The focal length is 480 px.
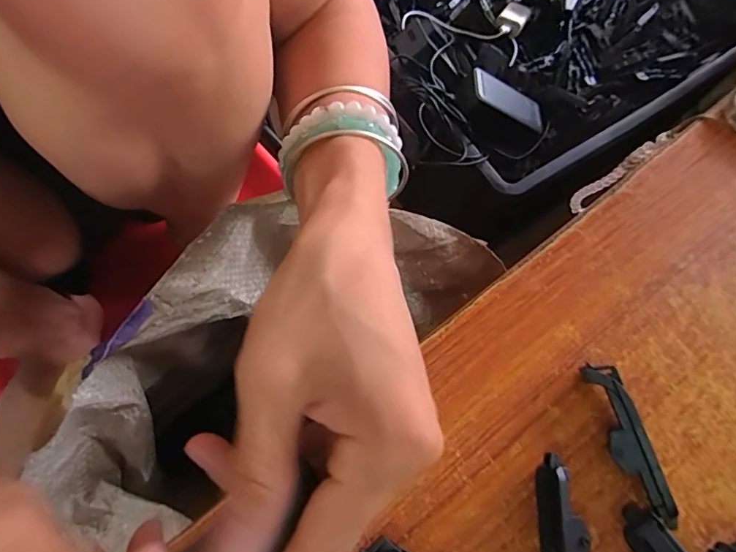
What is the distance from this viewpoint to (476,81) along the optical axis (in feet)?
2.05

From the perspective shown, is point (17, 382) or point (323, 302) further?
point (17, 382)

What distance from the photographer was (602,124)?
2.340ft

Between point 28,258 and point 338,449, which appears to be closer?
point 338,449

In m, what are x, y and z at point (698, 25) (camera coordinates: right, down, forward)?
(0.527, -0.402, 0.807)

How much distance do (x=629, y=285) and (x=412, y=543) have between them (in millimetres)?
177

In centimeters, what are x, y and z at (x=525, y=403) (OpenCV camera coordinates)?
(7.8, 6.4, 24.5)

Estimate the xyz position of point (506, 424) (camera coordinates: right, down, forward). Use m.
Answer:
(0.067, 0.073, 0.240)

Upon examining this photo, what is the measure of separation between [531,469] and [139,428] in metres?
0.26

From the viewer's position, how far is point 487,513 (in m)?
0.23

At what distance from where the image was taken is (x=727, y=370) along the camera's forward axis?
26.1 cm

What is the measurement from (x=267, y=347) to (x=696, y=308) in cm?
24.5

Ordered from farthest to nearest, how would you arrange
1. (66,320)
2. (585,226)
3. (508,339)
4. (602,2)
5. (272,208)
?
(602,2) → (66,320) → (272,208) → (585,226) → (508,339)

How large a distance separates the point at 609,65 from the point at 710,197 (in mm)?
561

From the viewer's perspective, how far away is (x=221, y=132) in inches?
8.34

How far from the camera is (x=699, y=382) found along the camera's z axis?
0.846 feet

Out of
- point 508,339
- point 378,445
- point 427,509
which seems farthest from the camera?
point 508,339

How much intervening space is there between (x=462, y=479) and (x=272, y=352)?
5.61 inches

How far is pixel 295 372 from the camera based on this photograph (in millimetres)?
133

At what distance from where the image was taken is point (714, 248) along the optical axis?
282 mm

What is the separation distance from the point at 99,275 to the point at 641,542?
449 millimetres

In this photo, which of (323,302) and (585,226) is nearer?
(323,302)

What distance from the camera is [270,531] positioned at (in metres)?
0.13
